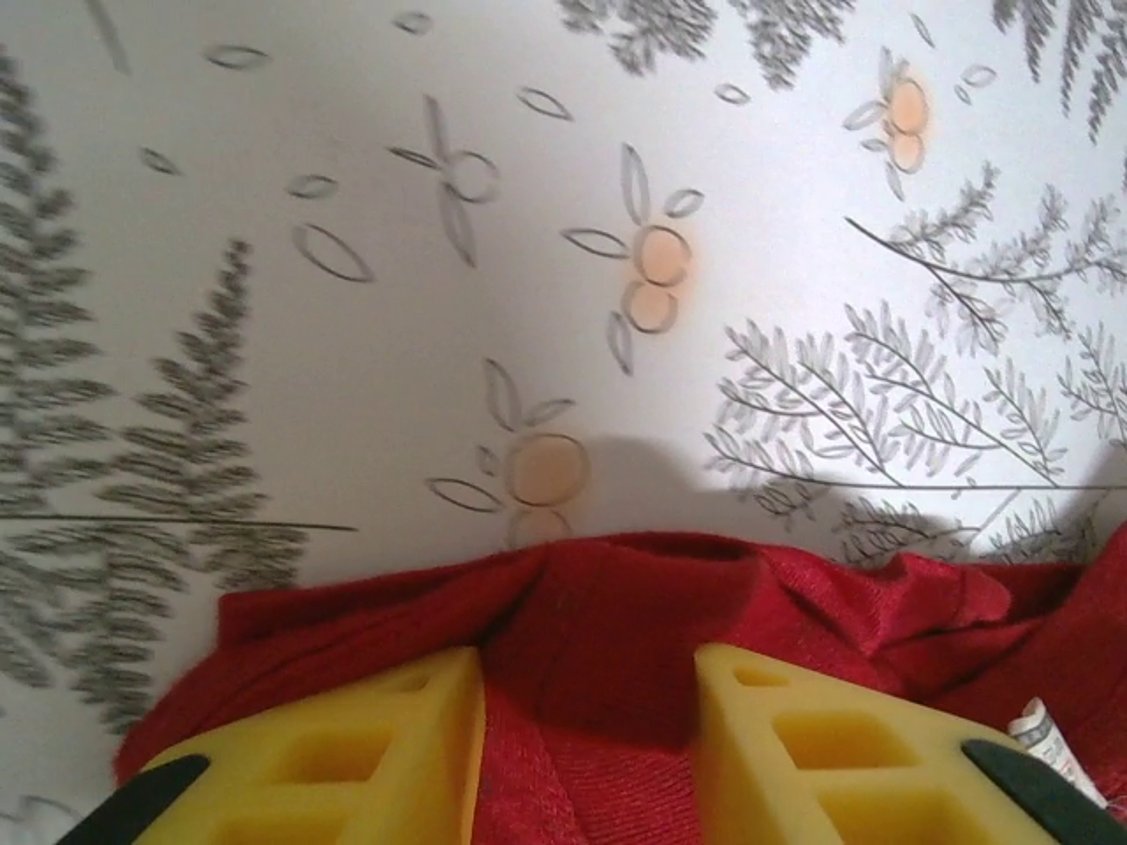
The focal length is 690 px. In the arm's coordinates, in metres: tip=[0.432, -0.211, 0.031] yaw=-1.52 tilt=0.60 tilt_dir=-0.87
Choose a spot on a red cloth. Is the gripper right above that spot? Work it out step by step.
Red cloth: pixel (589, 629)
Spot straight below the gripper: (582, 674)
Gap right in the picture ≈ -0.001 m
Gap up in the picture ≈ 0.008 m
Picture right, in the arm's axes = (cos(yaw), sin(yaw)) = (cos(-1.52), sin(-1.52)) = (0.051, -0.999)
Picture up, in the arm's axes = (-sin(yaw), cos(yaw)) = (0.999, 0.051)
Move = gap right × picture right + gap up × picture up = -0.001 × (0.051, -0.999) + 0.008 × (0.999, 0.051) = (0.008, 0.001) m
Target = tip + move = (0.432, -0.211) + (0.008, 0.001) = (0.440, -0.210) m
Distance to move = √(0.008² + 0.001²) = 0.008 m
Lined up (within 0.02 m)? 0.008 < 0.02, so yes
